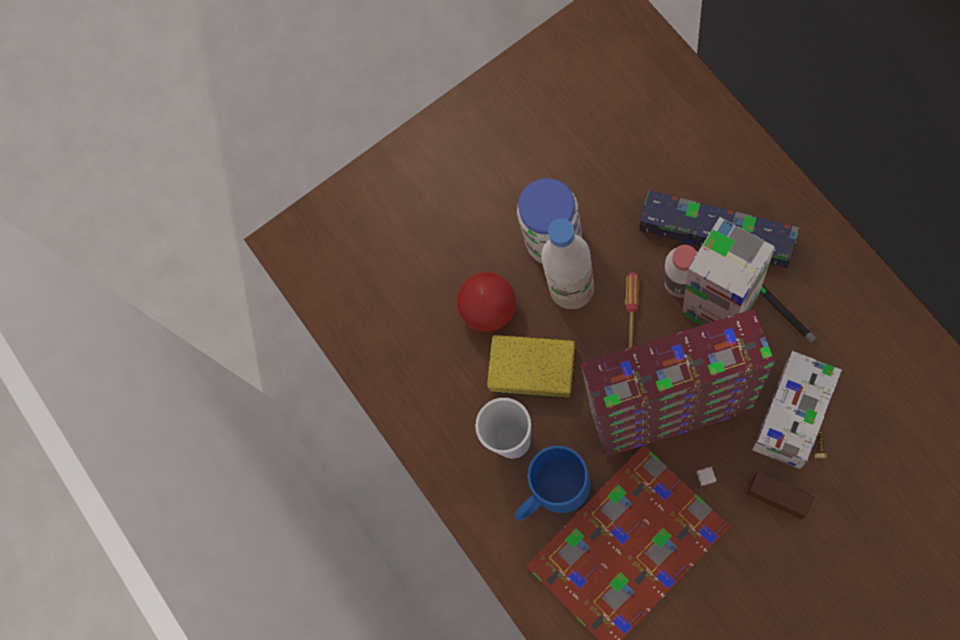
Operator: Along the viewing direction, how far away is the box at pixel (702, 218)? [meters] Answer in JSON.
Robot: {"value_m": 1.57}
Operator: Work out how far the spot at (98, 631) is from the camera's viewpoint. [meters] Answer in JSON.
Robot: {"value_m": 2.23}
Operator: Distance of the spot at (90, 239) from the lens? [meters] Answer in JSON.
Robot: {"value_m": 2.45}
Operator: Is the sponge at pixel (531, 366) nearer to the point the photo was taken from than the spot at (58, 231)? Answer in JSON.
Robot: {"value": true}
Operator: Tell me the distance between the camera and the spot at (291, 421). [meters] Answer in JSON.
Robot: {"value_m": 2.29}
Operator: Taking depth into account, what's the distance between the box at pixel (702, 218) and the sponge at pixel (531, 366)? [meters] Answer in JSON.
Robot: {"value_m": 0.30}
